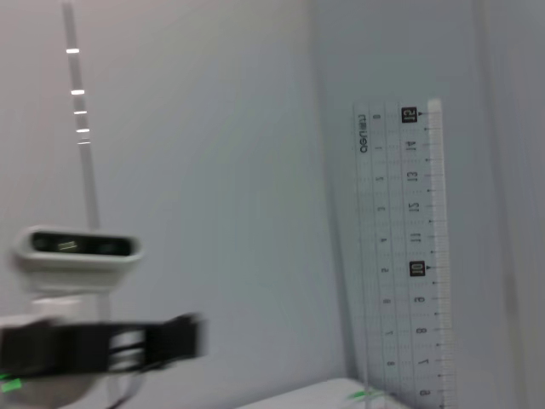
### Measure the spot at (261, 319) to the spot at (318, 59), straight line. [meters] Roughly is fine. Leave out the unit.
0.46

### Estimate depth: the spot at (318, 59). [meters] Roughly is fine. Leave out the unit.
0.91

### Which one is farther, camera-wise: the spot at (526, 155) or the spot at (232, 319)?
spot at (232, 319)

